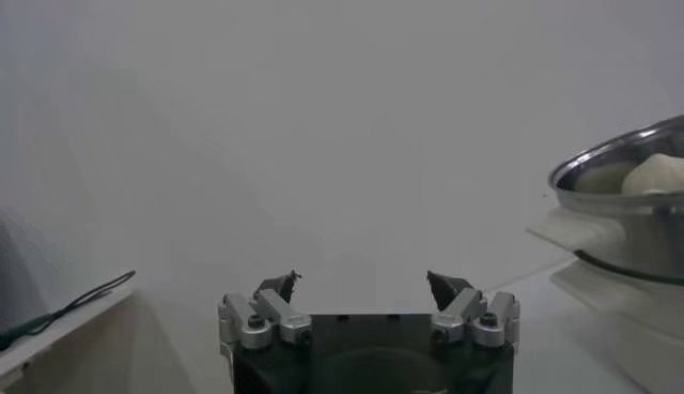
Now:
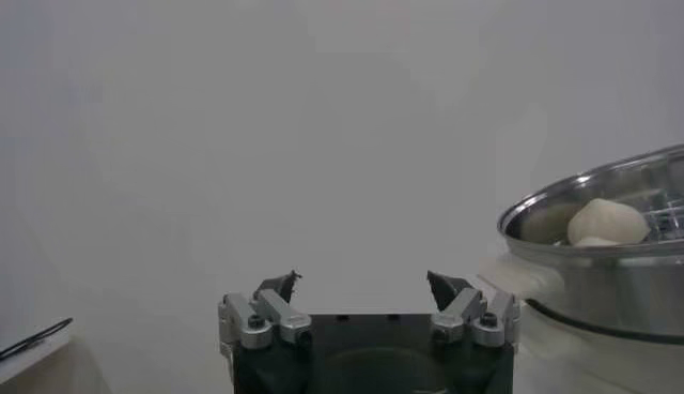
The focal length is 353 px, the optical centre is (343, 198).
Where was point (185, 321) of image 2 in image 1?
[234, 278]
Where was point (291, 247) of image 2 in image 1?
[333, 209]
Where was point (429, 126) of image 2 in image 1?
[473, 86]
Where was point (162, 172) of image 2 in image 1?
[210, 136]
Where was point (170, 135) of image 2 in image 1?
[216, 99]
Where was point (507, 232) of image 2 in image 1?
[558, 186]
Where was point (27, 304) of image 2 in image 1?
[95, 259]
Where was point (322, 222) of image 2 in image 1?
[363, 184]
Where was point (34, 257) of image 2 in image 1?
[98, 217]
